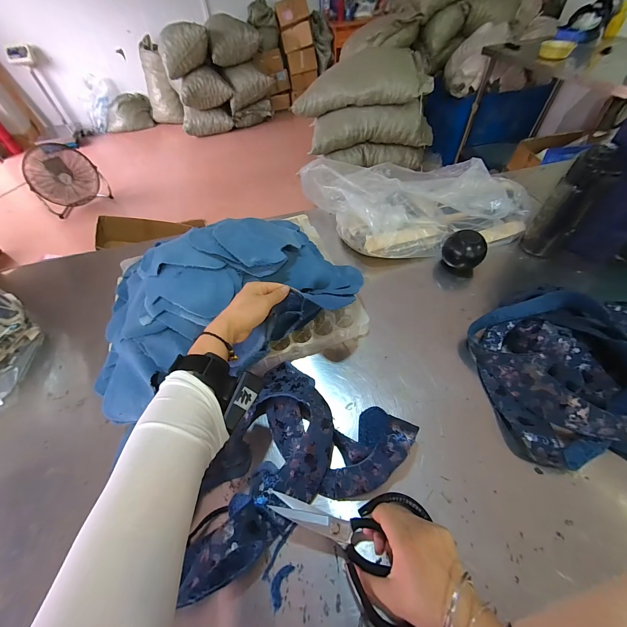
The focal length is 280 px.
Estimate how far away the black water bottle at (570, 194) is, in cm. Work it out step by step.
Endpoints: (613, 146), (530, 255)
Actual span ~ 26.7 cm
Apparent span = sqrt((613 - 530)**2 + (255 - 146)**2) = 137 px
Depth = focal length * actual span / apparent span = 280 * 26.7 / 137 = 54.6 cm
